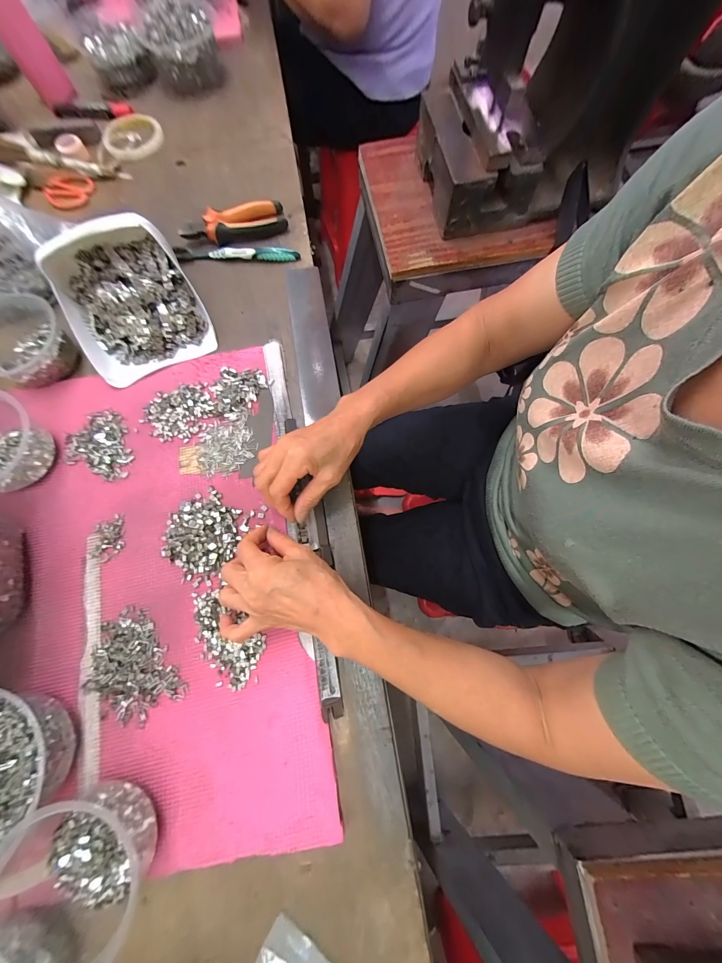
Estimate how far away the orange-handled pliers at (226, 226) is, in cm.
47.0
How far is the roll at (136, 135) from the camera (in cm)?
54.5
